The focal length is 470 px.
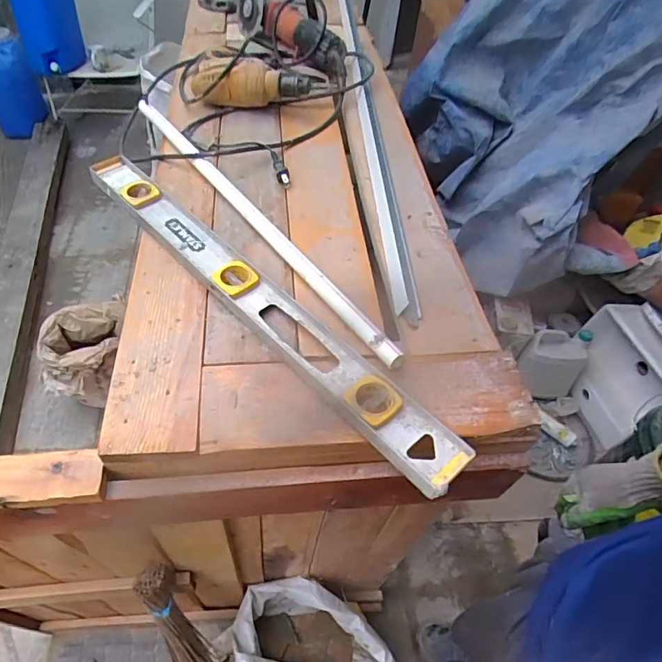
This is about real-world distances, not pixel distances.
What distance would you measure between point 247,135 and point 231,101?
95 millimetres

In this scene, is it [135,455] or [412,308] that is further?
[412,308]

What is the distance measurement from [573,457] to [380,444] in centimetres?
132.2

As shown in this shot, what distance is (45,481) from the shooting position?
0.390 metres

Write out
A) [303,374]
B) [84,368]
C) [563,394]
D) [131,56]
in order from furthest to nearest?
[131,56], [563,394], [84,368], [303,374]

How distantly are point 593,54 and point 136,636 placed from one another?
204.7cm

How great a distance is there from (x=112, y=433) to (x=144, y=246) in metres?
0.262

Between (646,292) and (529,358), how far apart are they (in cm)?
38.0

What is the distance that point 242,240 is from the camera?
23.51 inches

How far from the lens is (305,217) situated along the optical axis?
2.045 feet

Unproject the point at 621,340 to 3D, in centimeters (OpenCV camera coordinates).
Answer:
(87.2, 3.3, 154.2)

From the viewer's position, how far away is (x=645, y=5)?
138.9 centimetres

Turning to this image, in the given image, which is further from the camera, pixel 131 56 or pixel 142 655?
pixel 131 56

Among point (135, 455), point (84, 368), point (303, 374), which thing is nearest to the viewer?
point (135, 455)

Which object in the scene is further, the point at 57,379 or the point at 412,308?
the point at 57,379

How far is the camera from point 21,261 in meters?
1.649

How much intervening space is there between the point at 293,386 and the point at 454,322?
0.204 metres

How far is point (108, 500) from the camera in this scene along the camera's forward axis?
40.6 cm

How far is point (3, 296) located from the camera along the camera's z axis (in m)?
1.499

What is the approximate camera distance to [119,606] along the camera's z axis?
98.1 centimetres

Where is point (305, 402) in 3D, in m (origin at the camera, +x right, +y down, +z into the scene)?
(-0.027, 0.071, 0.454)

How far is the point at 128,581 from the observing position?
0.716 m

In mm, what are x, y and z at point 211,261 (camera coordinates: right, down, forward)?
(-146, -83, 551)
